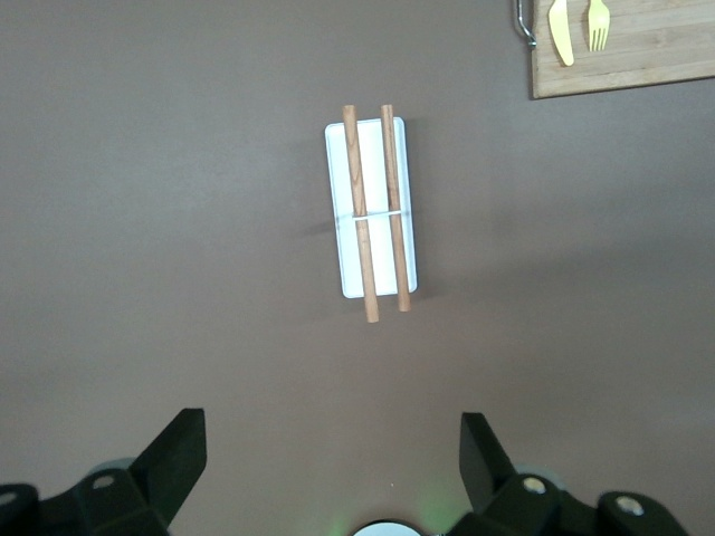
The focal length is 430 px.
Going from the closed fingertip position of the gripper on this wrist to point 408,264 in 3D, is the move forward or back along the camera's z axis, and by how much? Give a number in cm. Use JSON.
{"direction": "forward", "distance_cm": 44.7}

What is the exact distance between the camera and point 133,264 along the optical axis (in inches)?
24.35

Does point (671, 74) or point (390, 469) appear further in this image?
point (390, 469)

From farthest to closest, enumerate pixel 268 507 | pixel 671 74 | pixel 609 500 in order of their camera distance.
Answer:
pixel 268 507, pixel 671 74, pixel 609 500

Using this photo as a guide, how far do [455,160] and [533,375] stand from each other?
0.344 m

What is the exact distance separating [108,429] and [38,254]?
0.284 metres

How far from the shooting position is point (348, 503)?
695 millimetres

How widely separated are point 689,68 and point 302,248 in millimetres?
570

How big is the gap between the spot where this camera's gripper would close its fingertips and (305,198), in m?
0.475

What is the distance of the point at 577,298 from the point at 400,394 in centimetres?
29.8

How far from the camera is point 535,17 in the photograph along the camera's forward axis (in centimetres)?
55.4

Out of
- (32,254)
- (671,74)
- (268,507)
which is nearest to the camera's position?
(671,74)

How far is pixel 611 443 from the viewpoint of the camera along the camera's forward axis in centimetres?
67.9

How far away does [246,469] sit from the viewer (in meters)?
0.682

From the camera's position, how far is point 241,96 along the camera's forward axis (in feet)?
1.895

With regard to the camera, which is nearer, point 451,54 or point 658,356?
point 451,54

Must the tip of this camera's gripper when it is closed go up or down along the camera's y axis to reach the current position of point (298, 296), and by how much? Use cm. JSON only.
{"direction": "up", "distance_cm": 2.8}

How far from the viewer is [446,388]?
658mm

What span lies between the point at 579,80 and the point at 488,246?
24.6 centimetres

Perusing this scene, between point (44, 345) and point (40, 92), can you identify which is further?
point (44, 345)

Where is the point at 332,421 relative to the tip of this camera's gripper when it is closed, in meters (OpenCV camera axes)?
(-0.034, 0.168, 0.503)

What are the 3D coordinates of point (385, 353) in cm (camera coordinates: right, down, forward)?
(3.7, 12.1, 64.8)

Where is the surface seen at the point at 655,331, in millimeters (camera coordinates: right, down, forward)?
(442, 88, 644)

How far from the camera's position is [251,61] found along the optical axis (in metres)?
0.570

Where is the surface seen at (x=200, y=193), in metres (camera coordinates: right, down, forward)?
(-0.223, -0.110, 0.601)

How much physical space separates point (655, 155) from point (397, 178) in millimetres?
384

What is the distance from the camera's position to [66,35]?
56.1 centimetres
